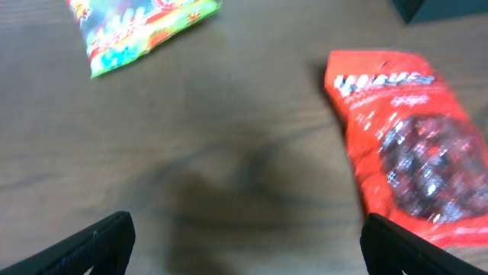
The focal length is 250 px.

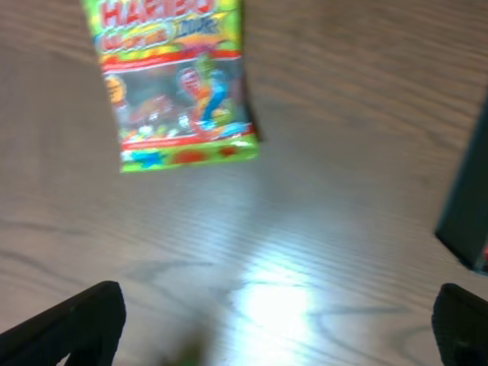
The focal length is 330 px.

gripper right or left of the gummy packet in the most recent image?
Right
